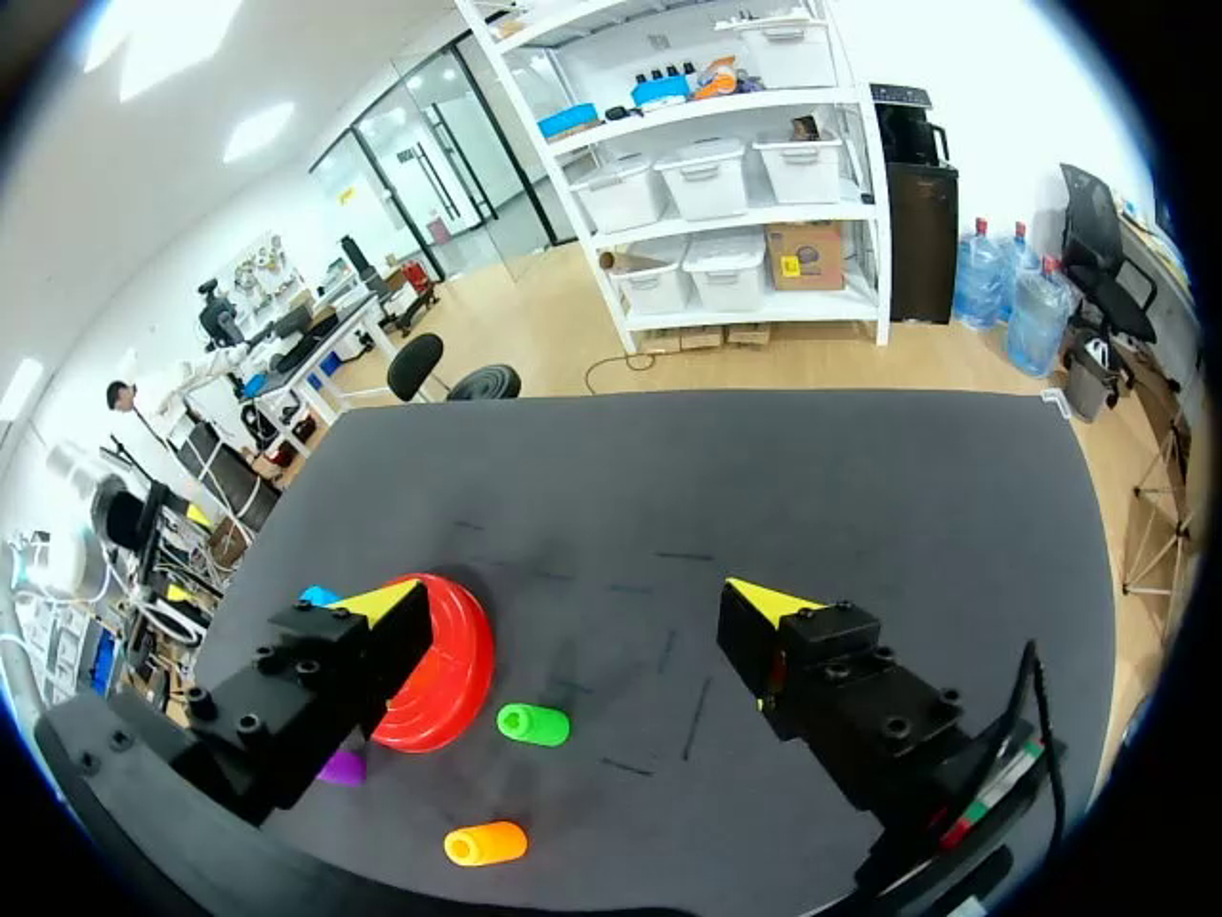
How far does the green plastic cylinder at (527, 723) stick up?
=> It stands 5.1 centimetres high.
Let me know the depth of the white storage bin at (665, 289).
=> Close to 148.6 centimetres.
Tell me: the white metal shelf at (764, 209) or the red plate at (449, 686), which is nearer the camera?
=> The red plate is the nearer one.
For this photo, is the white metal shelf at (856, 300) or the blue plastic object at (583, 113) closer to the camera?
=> Pretty sure it's the blue plastic object.
